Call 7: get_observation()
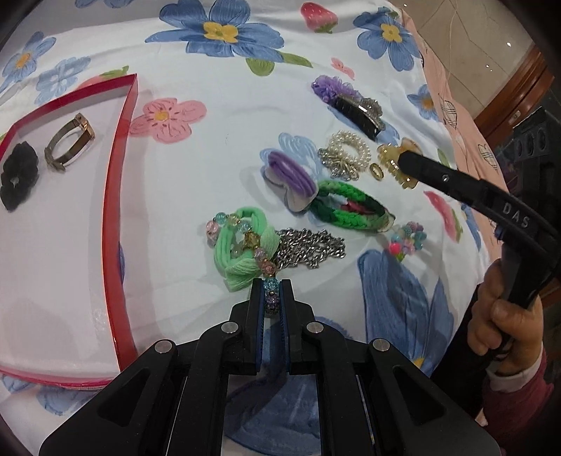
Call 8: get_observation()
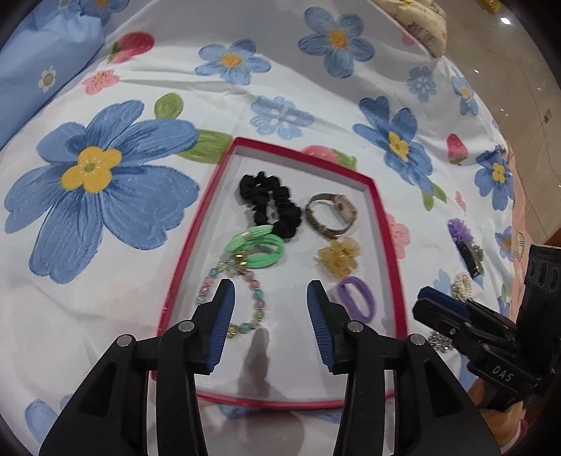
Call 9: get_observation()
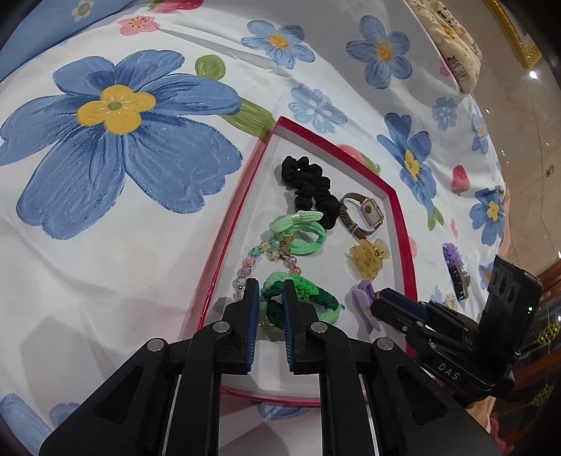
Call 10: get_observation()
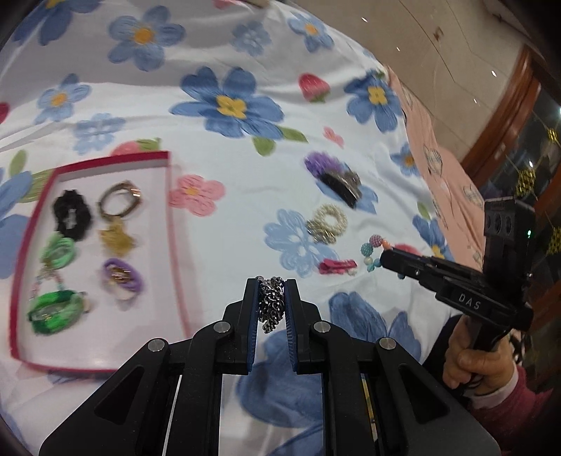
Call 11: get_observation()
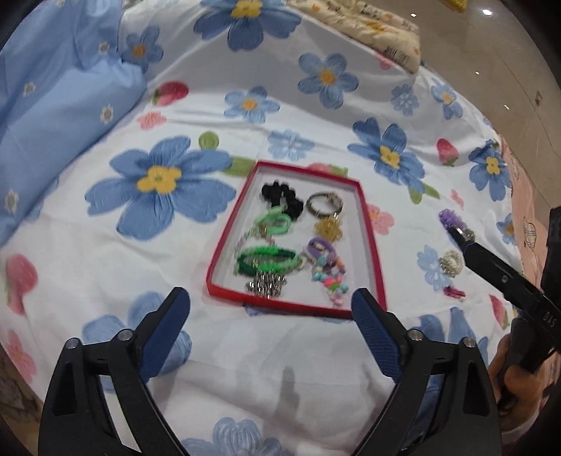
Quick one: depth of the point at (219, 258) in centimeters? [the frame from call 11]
26.2 centimetres
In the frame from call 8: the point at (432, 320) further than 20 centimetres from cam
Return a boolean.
false
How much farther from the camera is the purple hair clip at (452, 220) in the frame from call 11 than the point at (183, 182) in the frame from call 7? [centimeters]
24.8 centimetres
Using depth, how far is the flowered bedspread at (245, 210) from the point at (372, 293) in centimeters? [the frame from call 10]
21.2 centimetres
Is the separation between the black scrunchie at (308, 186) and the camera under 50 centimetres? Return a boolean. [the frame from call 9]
true
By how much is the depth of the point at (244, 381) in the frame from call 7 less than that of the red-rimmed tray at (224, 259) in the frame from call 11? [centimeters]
18.6 centimetres
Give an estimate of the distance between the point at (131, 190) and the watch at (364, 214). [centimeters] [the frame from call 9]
26.0 centimetres
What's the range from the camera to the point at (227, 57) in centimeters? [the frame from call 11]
42.8 centimetres
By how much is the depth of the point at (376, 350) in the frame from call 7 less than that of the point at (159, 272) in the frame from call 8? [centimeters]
10.1 centimetres
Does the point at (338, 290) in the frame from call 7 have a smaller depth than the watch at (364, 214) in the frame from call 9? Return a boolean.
true
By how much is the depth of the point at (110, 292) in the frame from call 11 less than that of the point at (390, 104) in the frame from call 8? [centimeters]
21.5 centimetres
